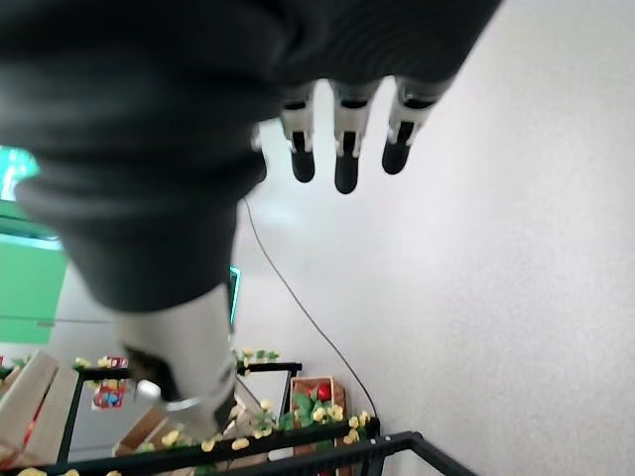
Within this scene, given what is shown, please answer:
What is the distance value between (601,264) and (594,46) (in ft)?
1.554

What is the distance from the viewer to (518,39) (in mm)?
814

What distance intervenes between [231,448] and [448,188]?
2.859 feet

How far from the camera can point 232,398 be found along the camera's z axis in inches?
5.68

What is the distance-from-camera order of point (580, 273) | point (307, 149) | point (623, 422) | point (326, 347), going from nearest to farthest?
1. point (307, 149)
2. point (623, 422)
3. point (580, 273)
4. point (326, 347)

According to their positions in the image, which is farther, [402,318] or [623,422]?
[402,318]

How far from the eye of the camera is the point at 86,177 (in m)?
0.063

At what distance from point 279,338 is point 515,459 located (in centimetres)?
104.2

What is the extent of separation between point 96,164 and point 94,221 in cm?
1.4

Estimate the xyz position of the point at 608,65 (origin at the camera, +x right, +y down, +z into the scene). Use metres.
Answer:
(0.630, -0.387, 0.633)

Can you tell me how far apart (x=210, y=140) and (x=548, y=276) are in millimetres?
811

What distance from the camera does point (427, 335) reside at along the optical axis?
87.2 cm

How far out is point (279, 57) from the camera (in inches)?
2.43

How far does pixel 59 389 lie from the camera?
81.9 cm

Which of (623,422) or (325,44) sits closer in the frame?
(325,44)

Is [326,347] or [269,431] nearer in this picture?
[269,431]

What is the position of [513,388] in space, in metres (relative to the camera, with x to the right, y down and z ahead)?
(0.453, 0.290, 0.677)

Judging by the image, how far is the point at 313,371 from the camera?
4.146ft

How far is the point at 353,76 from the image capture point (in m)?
0.075

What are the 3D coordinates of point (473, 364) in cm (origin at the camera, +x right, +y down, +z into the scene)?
(40.9, 26.6, 75.4)

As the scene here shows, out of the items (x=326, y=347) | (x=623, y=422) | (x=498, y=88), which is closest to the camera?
(x=623, y=422)

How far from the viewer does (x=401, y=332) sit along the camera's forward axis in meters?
0.947
